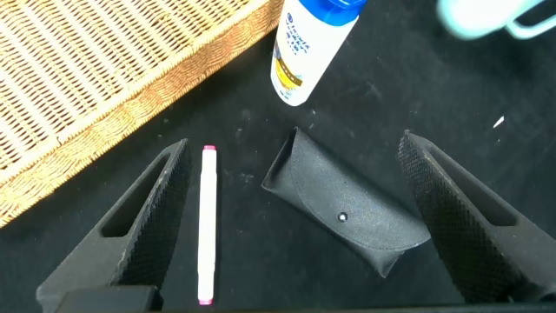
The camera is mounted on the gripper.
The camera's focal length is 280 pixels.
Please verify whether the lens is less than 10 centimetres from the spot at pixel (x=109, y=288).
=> yes
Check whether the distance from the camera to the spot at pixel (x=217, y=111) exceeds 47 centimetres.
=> no
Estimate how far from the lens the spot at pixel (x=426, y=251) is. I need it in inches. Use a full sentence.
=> Measured from the camera, the spot at pixel (x=426, y=251) is 12.0 inches away.
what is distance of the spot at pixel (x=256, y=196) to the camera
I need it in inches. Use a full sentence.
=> The spot at pixel (x=256, y=196) has a depth from the camera of 11.6 inches.
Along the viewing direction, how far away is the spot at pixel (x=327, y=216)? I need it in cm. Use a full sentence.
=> From where the picture was taken, the spot at pixel (x=327, y=216) is about 27.1 centimetres away.
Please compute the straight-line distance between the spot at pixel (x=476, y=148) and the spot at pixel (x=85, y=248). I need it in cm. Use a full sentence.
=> distance from the spot at pixel (x=476, y=148) to the spot at pixel (x=85, y=248) is roughly 39.9 centimetres
